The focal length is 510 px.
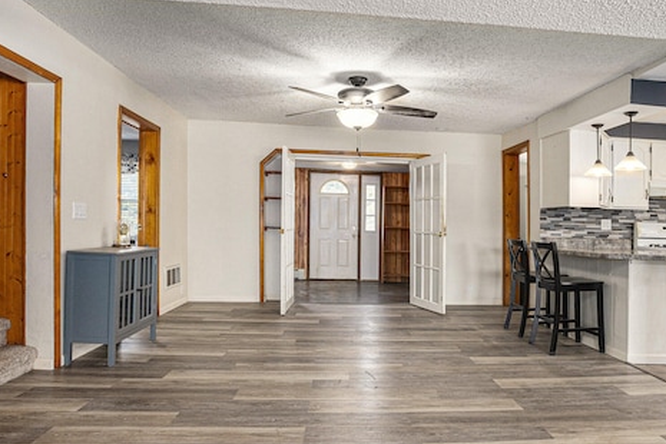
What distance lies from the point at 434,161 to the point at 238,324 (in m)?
3.04

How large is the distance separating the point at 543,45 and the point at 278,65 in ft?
6.96

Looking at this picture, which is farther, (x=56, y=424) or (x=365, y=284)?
(x=365, y=284)

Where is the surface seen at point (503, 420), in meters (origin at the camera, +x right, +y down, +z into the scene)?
(0.89, 1.03, 2.52)

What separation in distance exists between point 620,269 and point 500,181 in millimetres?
3307

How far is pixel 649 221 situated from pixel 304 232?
588cm

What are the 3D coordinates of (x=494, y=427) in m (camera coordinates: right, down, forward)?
(0.81, 1.03, 2.43)

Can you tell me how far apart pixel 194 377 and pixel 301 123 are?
13.5 ft

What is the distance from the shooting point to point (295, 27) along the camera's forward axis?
11.7 ft

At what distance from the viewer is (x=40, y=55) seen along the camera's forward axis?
3537 mm

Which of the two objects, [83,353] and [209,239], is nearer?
[83,353]

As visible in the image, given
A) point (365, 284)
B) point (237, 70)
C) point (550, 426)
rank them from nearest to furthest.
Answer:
point (550, 426) → point (237, 70) → point (365, 284)

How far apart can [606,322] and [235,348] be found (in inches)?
120

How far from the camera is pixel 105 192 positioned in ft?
14.6

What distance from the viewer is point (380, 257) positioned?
32.0ft

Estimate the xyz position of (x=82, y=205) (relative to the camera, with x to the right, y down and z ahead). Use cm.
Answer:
(-188, -12, 403)

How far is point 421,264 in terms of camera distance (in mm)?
6511

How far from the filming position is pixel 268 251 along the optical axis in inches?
280

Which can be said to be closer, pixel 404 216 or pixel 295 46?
pixel 295 46

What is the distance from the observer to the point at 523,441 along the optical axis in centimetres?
224

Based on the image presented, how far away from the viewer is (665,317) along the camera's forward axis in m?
3.64

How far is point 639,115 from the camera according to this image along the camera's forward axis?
446 cm

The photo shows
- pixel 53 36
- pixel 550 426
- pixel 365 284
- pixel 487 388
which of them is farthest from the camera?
pixel 365 284
